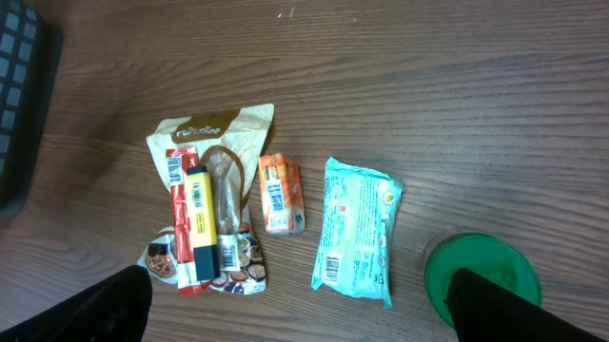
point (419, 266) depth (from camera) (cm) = 29
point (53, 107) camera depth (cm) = 52
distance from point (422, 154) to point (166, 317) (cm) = 35
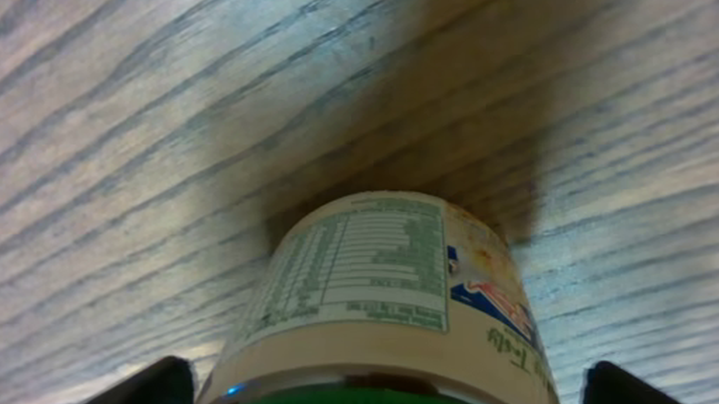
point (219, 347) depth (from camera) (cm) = 14
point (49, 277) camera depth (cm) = 14
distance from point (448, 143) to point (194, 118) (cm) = 6
